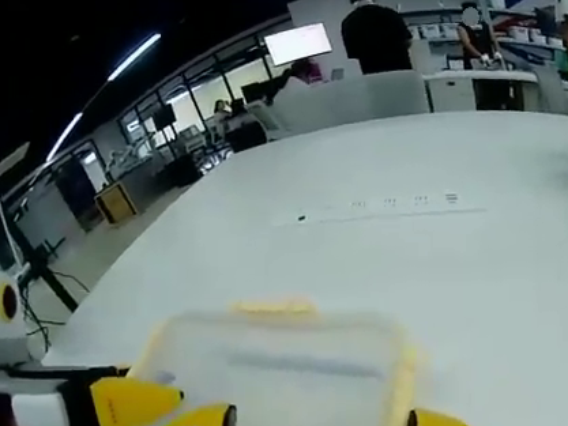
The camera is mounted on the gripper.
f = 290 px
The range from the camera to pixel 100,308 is 44.2 cm.
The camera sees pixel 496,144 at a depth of 44.7 cm.
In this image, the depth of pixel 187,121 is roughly 568.0 cm.
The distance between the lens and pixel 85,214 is 516.0 cm.
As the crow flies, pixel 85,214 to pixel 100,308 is 616.2 cm.
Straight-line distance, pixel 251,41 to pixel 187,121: 210.0 cm.
